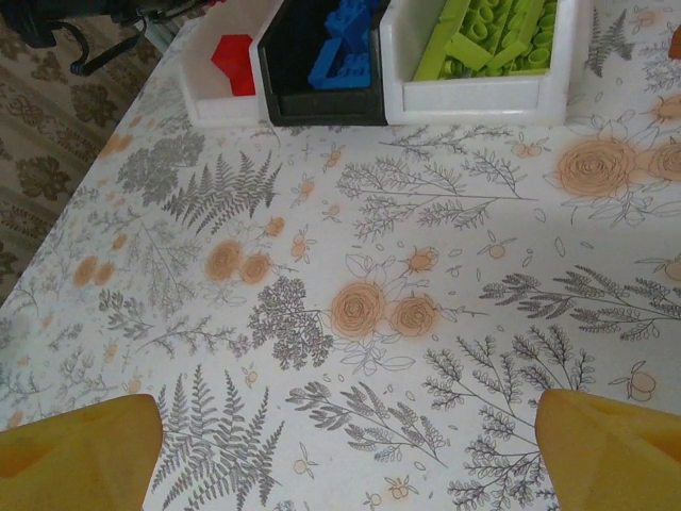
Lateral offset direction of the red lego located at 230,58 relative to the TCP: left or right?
Left!
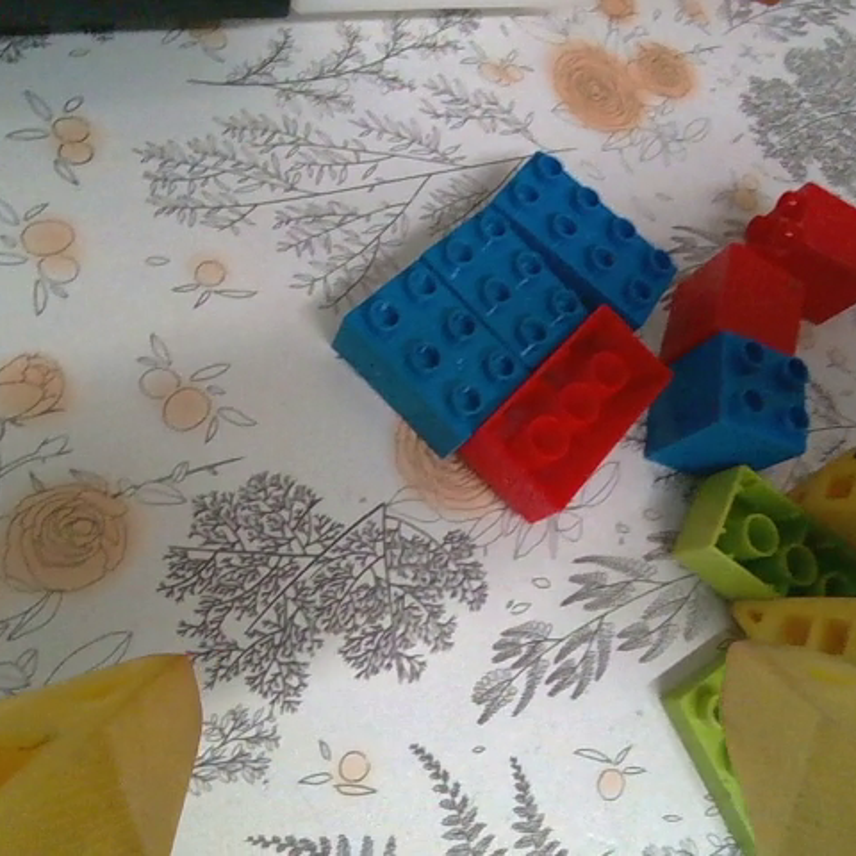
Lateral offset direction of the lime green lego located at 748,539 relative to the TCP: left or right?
Right!
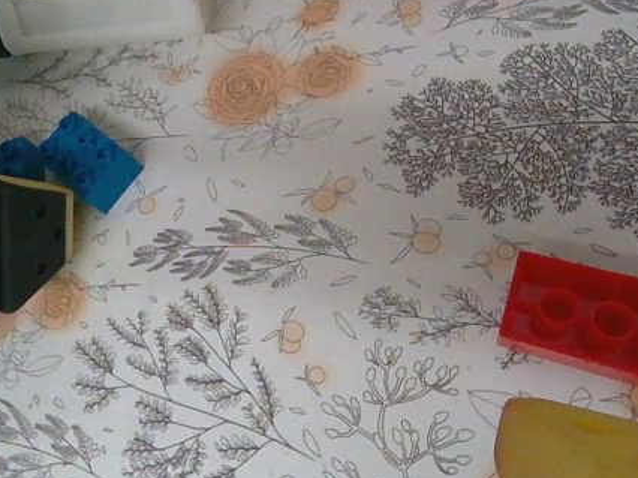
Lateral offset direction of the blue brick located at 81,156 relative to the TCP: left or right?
Left!
